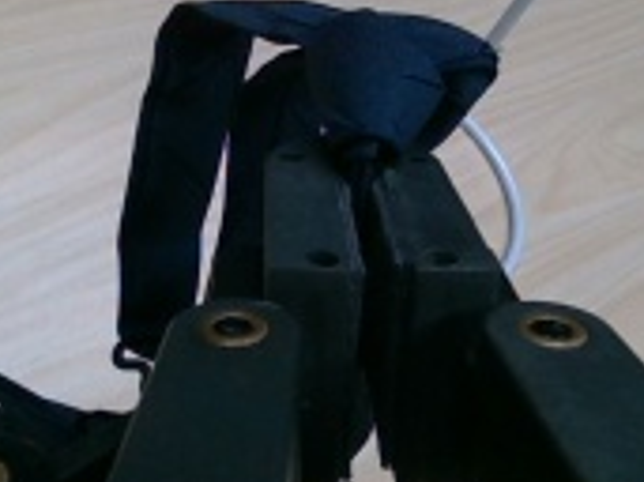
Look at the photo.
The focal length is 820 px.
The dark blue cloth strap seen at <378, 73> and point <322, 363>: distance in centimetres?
4.8
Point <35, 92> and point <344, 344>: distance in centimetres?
26.2
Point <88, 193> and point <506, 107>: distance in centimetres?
23.5
